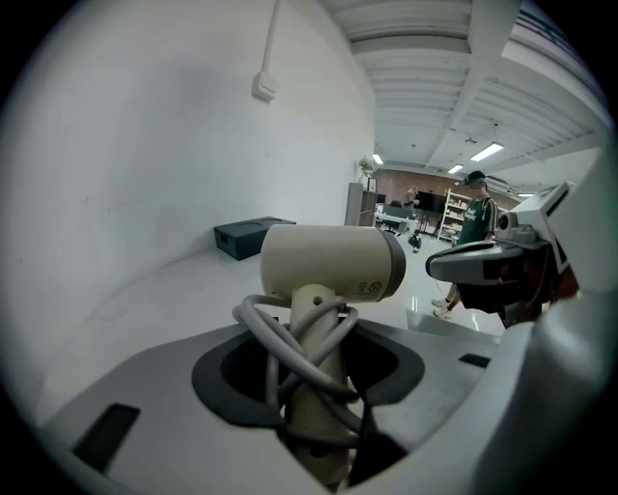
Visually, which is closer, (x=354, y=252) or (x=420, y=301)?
(x=354, y=252)

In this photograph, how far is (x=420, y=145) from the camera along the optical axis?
2.762 m

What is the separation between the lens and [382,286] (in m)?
0.114

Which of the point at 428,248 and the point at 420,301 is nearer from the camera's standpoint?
the point at 420,301

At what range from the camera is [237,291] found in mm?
266

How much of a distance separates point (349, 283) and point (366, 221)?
176.3 centimetres

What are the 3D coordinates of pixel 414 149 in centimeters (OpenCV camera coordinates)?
(291.7, -267.6, 305.2)

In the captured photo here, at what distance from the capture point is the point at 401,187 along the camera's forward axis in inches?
159.86

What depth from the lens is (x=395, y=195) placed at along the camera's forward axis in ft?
13.745

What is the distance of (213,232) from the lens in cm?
42.1

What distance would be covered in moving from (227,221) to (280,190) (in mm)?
276

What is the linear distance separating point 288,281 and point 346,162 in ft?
4.194

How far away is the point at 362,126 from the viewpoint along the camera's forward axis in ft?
4.090

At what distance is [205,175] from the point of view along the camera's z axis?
348 millimetres

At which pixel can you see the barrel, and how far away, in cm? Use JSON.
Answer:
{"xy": [332, 263], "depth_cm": 11.5}

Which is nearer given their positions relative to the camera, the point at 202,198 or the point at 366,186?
the point at 202,198

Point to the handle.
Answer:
[316, 387]

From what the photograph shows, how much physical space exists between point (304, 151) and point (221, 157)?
1.447 ft

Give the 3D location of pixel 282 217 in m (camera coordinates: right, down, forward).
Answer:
(-0.124, -0.138, 0.672)
